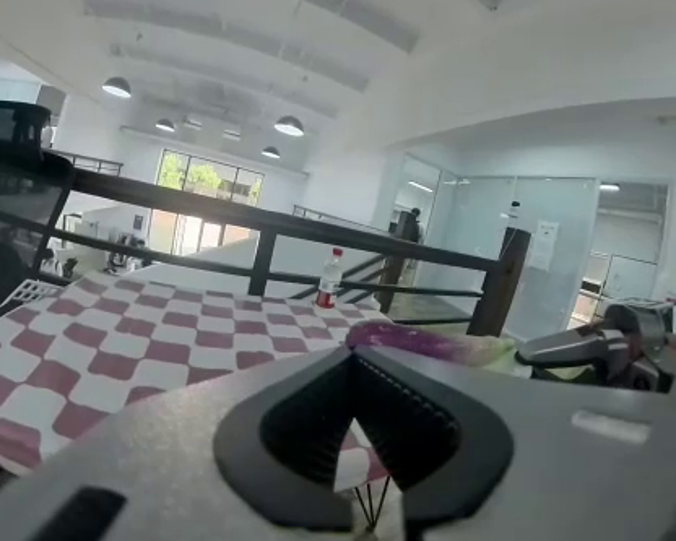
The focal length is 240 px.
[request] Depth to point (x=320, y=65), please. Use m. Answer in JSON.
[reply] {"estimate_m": 3.61}
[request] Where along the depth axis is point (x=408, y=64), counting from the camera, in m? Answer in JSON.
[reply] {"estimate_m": 2.87}
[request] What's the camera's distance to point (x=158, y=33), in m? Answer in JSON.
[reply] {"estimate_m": 2.69}
